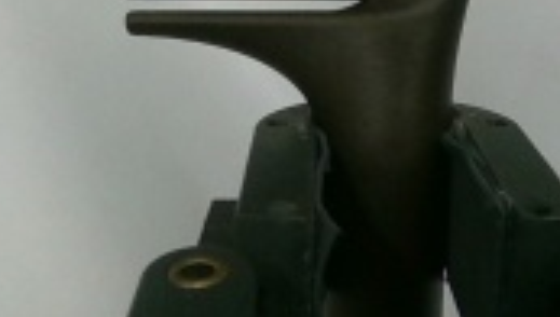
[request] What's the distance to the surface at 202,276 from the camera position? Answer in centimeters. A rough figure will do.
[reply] Approx. 7 cm
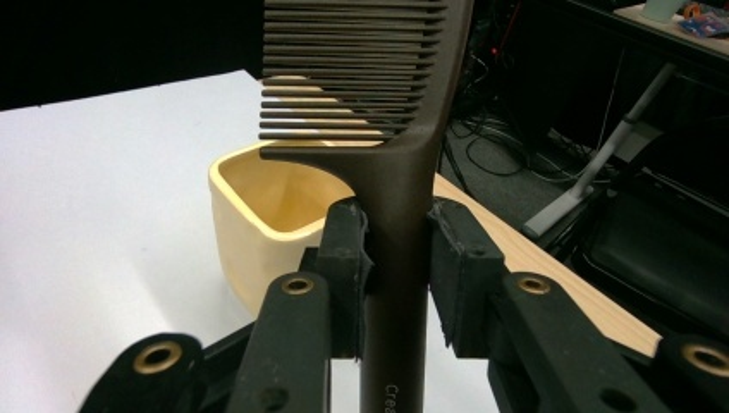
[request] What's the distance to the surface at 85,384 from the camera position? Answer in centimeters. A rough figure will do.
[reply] Approx. 22 cm
